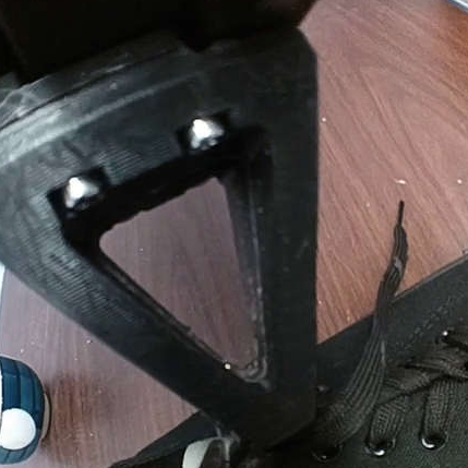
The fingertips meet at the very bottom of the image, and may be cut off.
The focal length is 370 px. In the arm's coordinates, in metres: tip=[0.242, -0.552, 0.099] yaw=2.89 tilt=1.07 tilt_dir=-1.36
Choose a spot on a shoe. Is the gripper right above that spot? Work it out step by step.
Shoe: at (441, 416)
Going straight down, the gripper lands at: (347, 446)
Error right in the picture ≈ 0.052 m
Error up in the picture ≈ 0.007 m
Picture right, in the arm's axes = (cos(yaw), sin(yaw)) = (cos(2.89), sin(2.89)) = (-0.969, 0.249)
Picture up, in the arm's axes = (-sin(yaw), cos(yaw)) = (-0.249, -0.969)
Move = error right × picture right + error up × picture up = 0.052 × (-0.969, 0.249) + 0.007 × (-0.249, -0.969) = (-0.052, 0.006) m
Goal = tip + move = (0.242, -0.552) + (-0.052, 0.006) = (0.190, -0.546) m
Distance to move = √((-0.052)² + 0.006²) = 0.052 m
Lined up (within 0.02 m)? 0.052 ≥ 0.02, so no
